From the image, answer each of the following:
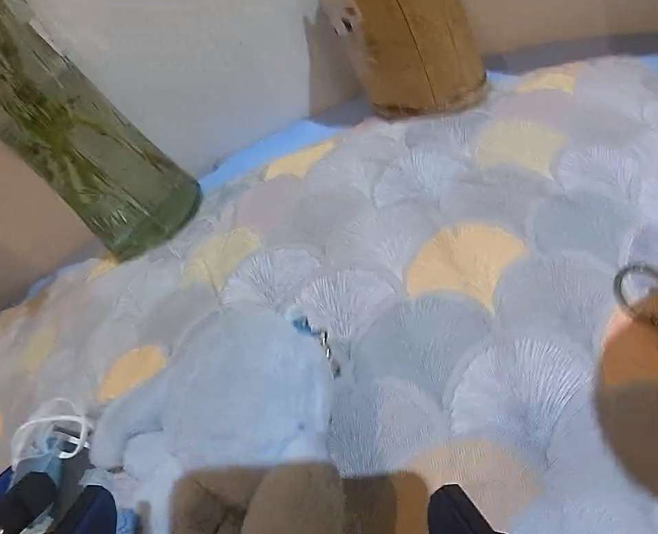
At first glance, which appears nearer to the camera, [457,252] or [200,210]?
[457,252]

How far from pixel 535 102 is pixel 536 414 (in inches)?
8.14

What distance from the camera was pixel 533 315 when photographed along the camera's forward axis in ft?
0.52

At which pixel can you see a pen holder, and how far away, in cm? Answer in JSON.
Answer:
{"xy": [402, 29], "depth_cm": 23.4}

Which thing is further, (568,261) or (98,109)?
(98,109)

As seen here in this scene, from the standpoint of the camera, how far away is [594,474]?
0.360 ft

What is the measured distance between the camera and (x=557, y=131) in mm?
220

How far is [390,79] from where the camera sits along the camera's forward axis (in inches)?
10.60

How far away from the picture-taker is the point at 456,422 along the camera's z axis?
142 millimetres

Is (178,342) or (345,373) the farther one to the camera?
(178,342)

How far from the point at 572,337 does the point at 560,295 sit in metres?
0.02

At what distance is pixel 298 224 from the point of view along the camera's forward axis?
249 mm

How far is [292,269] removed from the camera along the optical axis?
8.95 inches

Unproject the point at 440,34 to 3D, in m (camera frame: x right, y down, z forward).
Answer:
(0.074, -0.153, 0.237)

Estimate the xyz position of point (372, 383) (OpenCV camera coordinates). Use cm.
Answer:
(1.8, 4.6, 16.6)

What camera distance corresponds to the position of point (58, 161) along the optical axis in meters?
0.28

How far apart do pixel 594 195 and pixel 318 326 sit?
0.16 meters

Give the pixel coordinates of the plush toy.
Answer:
(236, 428)

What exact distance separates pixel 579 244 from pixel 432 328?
3.19 inches
